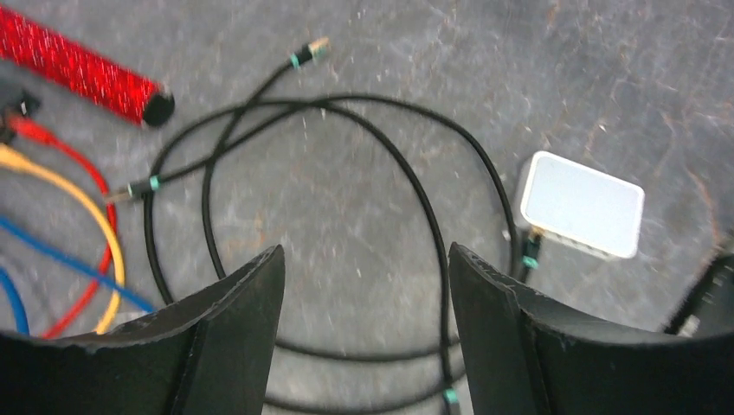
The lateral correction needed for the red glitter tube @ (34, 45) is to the left.
